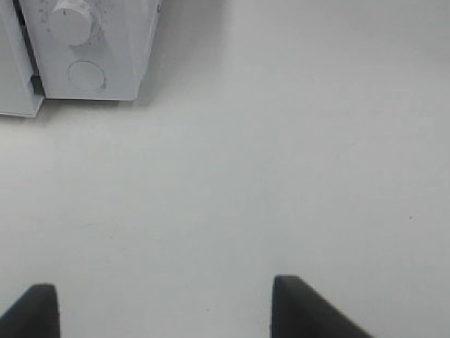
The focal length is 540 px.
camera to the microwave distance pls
44.7 centimetres.
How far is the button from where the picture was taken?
49.9 centimetres.
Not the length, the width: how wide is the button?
3.4 centimetres.
